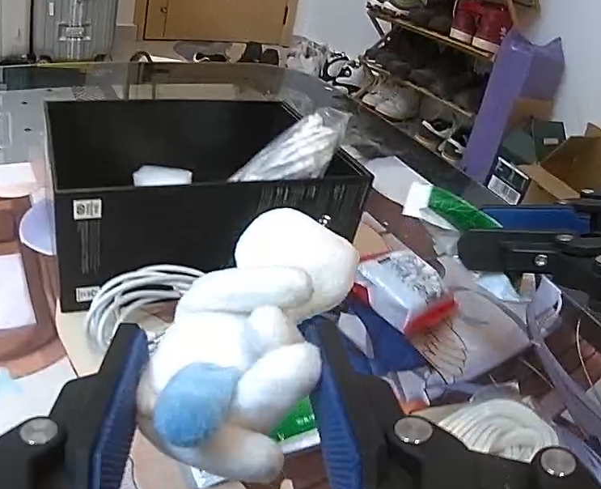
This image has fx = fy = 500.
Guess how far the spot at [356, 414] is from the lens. Approx. 8.8 centimetres.
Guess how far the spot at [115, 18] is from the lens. Approx. 173.4 centimetres.
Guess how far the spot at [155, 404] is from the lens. Approx. 9.3 centimetres.
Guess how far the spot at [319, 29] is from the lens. Approx. 252.2 centimetres.
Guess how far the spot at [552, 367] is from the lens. Approx. 29.5 centimetres.
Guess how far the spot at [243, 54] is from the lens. Approx. 210.0 centimetres.
